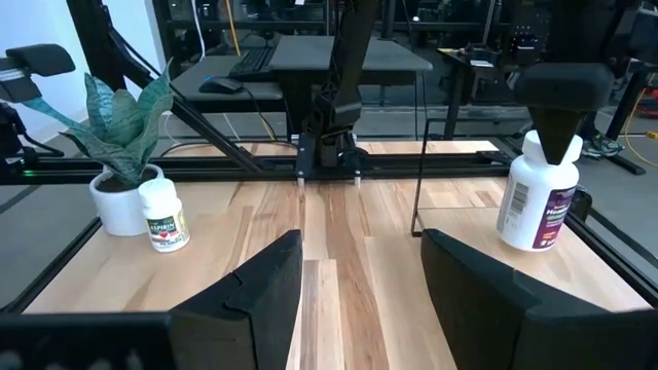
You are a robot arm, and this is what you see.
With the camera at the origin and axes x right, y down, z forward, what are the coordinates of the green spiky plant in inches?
(-11.3, -2.4, 17.0)
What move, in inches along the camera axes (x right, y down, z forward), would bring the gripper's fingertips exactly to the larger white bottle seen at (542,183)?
(8.4, -0.8, 9.7)
